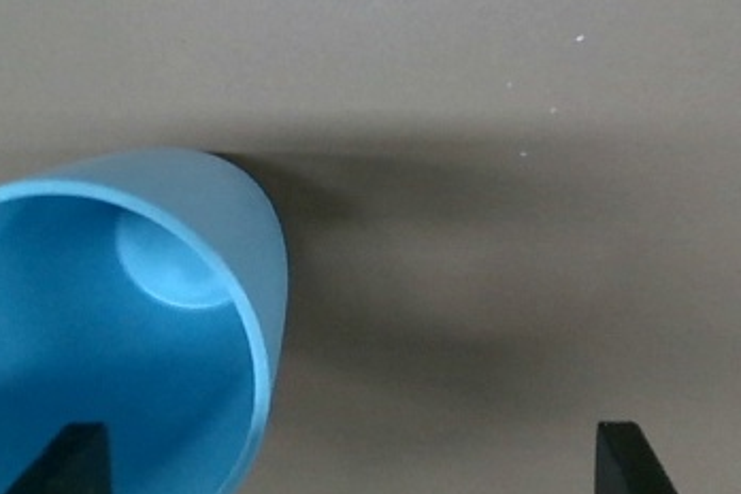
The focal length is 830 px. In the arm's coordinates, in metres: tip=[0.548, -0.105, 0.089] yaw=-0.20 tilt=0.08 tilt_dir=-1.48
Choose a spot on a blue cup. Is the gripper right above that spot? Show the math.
Blue cup: pixel (109, 290)
Going straight down, the gripper lands at: (367, 279)
Offset right in the image ≈ -0.076 m
Offset up in the image ≈ 0.002 m
Image right, in the arm's axes = (cos(yaw), sin(yaw)) = (cos(-0.20), sin(-0.20)) = (0.980, -0.199)
Image up, in the arm's axes = (-sin(yaw), cos(yaw)) = (0.199, 0.980)
Move = offset right × image right + offset up × image up = -0.076 × (0.980, -0.199) + 0.002 × (0.199, 0.980) = (-0.074, 0.017) m
Target = tip + move = (0.548, -0.105) + (-0.074, 0.017) = (0.474, -0.088) m
Length of the move = √((-0.074)² + 0.017²) = 0.076 m
Lined up (within 0.02 m)? 0.076 ≥ 0.02, so no
